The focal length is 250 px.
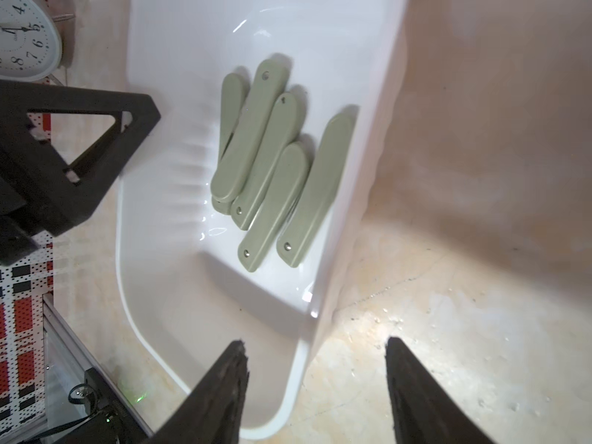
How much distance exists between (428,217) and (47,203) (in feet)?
0.65

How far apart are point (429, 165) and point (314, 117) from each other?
78mm

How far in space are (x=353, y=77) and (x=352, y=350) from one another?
0.16 m

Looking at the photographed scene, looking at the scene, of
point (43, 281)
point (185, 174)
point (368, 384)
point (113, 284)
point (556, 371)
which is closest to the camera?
point (556, 371)

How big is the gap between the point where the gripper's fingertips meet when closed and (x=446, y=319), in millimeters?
87

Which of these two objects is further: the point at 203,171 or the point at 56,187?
the point at 203,171

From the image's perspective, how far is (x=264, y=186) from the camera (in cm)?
18.5

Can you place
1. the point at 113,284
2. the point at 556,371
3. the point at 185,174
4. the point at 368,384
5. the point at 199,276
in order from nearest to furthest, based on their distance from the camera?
1. the point at 556,371
2. the point at 368,384
3. the point at 185,174
4. the point at 199,276
5. the point at 113,284

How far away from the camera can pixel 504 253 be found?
11.8cm

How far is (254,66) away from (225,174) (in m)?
0.08

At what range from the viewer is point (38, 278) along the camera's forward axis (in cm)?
51.5

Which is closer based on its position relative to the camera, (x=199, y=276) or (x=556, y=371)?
(x=556, y=371)

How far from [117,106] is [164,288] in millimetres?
129

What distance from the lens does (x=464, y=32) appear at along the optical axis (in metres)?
0.12

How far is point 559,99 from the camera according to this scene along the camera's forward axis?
0.10 meters

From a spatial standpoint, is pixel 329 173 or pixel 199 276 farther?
pixel 199 276

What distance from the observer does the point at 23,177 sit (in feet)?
0.41

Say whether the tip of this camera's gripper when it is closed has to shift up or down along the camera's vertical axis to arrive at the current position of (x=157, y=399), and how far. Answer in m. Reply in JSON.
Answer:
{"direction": "down", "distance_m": 0.153}

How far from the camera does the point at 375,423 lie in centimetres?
16.3

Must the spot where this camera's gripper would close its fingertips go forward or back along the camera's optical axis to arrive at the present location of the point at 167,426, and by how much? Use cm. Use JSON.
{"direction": "back", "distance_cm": 3.3}

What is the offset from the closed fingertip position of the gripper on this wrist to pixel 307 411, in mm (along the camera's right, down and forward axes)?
(3, 86, 97)

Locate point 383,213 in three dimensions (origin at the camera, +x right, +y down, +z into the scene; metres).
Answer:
(0.053, -0.005, 0.147)

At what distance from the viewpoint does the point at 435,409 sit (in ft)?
0.20

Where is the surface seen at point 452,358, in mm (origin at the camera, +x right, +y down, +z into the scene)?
(87, 71, 134)

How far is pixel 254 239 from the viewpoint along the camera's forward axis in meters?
0.20

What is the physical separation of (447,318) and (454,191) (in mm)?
65

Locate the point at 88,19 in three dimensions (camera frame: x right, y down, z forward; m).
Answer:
(-0.258, -0.236, 0.324)
